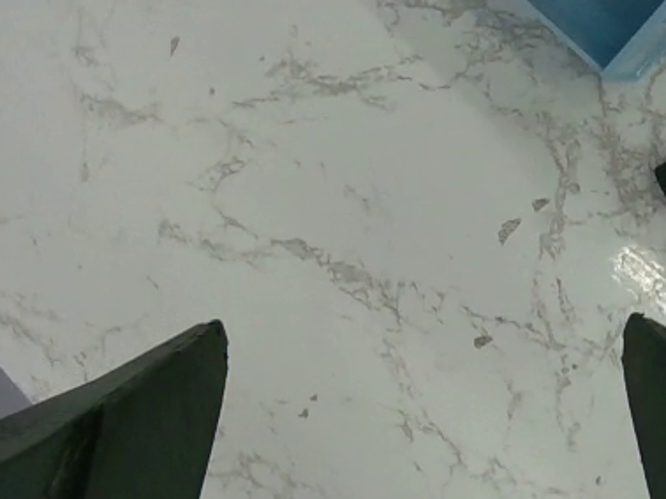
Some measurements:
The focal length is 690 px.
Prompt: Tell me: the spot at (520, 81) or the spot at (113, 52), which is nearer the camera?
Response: the spot at (520, 81)

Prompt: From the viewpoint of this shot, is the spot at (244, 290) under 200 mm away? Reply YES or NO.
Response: NO

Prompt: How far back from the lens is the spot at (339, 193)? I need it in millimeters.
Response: 387 mm

